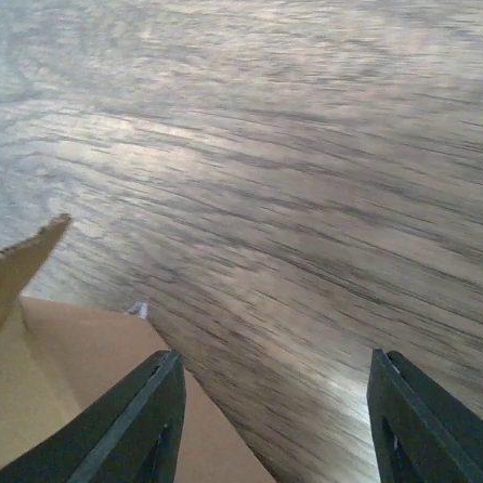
Tell me the sideways distance I'd have to cover to line up with the paper box at [15, 364]. (Unit: centimetres) 7.9 left
How far away along the pointing direction is the paper box at [15, 364] from the gripper fingertips, in centimetres? Number only. 2.4
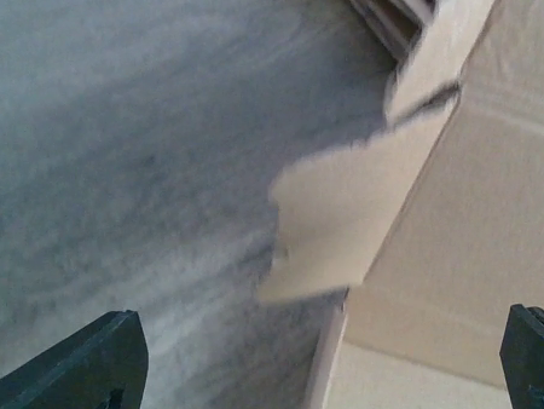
Tell me the sideways distance I'd have to cover to line up with the box at [532, 174]. (Unit: centimetres) 5.6 right
How far away along the pointing direction is the box at [532, 174] from the gripper fingertips, in centimetres? Number only. 4.3
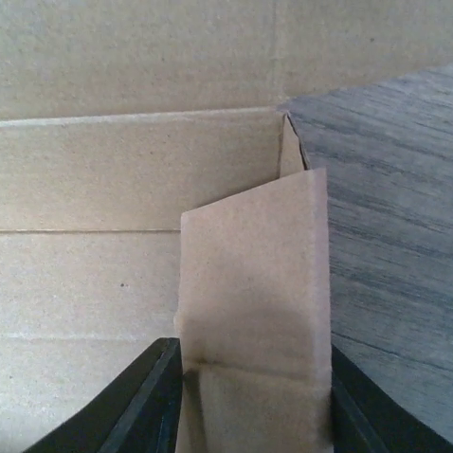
Tell me the sideways distance I'd have to cover to line up with the paper box at [96, 120]. (Unit: centimetres) 5.3 left
How far away along the pointing direction is the paper box at [96, 120] from the gripper fingertips, in centimetres? Number only. 6.6
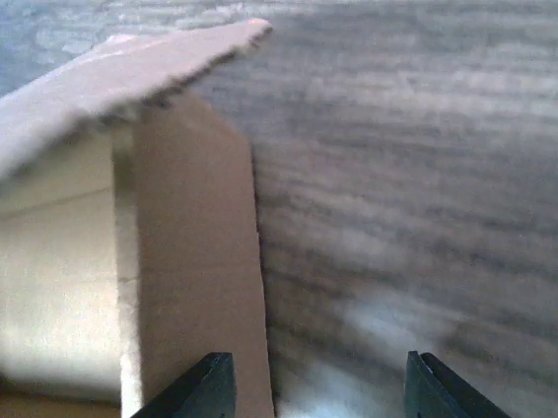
Tell me the sideways distance I'd have to cover to line up with the paper box at [130, 276]. (Unit: centimetres) 3.8 left
